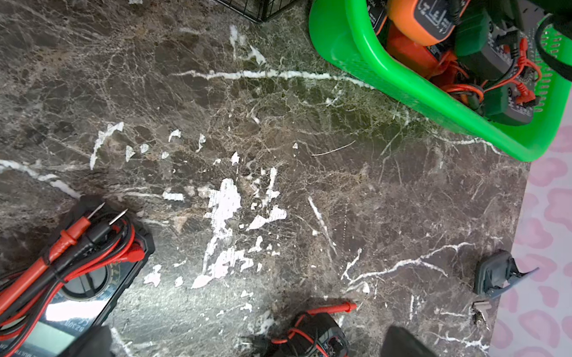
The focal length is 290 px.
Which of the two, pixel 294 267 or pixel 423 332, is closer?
pixel 294 267

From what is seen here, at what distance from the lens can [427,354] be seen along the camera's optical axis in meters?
0.085

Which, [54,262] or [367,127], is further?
[367,127]

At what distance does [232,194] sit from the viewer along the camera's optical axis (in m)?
0.276

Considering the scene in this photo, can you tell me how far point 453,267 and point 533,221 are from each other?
0.316 meters

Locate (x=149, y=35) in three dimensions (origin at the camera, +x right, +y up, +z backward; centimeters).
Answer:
(-11.1, 10.8, -21.8)

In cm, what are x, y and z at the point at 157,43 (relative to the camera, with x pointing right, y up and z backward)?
(-10.6, 10.3, -22.2)

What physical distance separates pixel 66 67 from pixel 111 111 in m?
0.040

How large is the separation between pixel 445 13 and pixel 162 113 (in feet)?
0.794

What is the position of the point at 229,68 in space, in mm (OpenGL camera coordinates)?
(-53, 95, -260)

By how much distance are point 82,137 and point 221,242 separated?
0.148 metres

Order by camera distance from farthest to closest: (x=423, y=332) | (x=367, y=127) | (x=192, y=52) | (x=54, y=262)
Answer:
(x=423, y=332), (x=367, y=127), (x=192, y=52), (x=54, y=262)

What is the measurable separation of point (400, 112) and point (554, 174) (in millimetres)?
507

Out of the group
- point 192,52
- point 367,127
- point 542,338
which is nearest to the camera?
point 192,52

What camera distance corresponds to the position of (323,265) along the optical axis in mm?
356

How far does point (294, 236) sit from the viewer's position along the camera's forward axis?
0.326 m

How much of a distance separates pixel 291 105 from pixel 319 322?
217 millimetres

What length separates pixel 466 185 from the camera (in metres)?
0.513

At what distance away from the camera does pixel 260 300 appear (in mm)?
310

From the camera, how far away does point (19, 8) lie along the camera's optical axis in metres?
0.170

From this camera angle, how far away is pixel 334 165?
34.6 cm

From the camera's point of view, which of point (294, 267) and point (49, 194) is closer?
point (49, 194)

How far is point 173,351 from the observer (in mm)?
259
